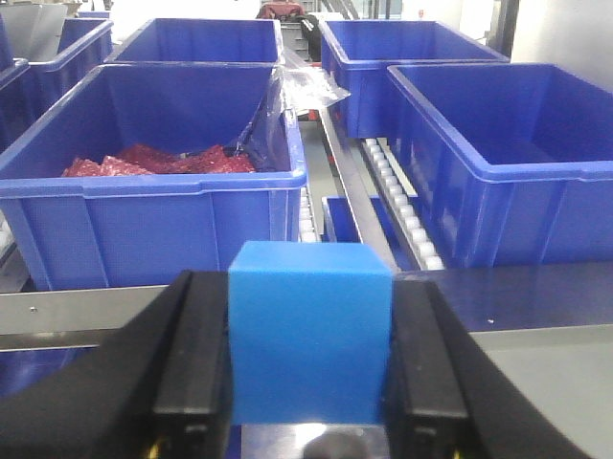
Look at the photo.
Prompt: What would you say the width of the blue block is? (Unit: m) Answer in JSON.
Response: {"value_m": 0.033}

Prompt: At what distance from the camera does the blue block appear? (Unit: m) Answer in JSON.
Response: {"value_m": 0.098}

